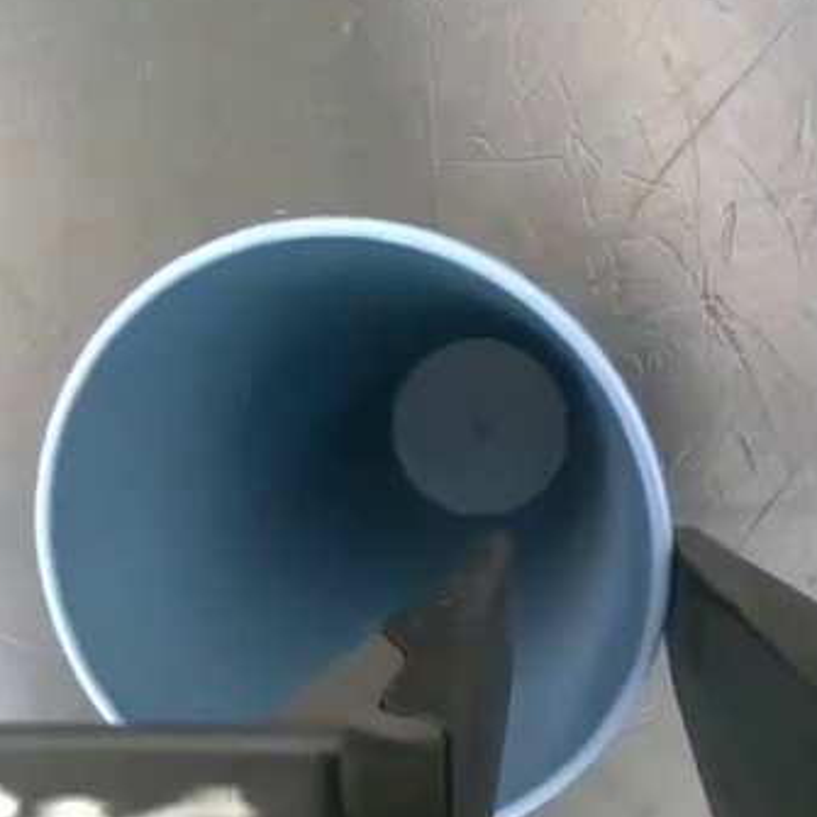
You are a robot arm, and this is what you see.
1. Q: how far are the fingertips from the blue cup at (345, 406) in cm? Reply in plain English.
Close to 9.6 centimeters.
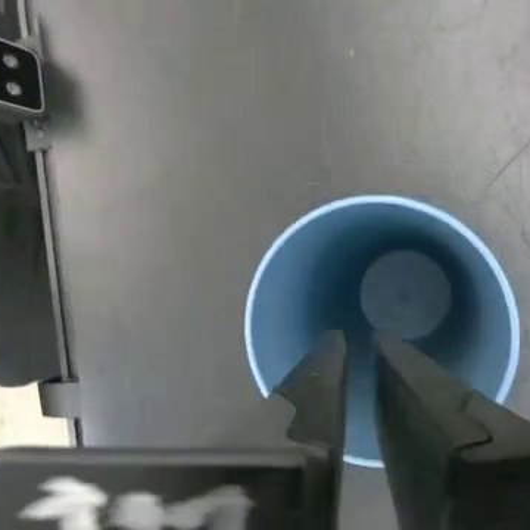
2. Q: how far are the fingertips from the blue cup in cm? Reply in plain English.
Close to 15.9 centimeters.
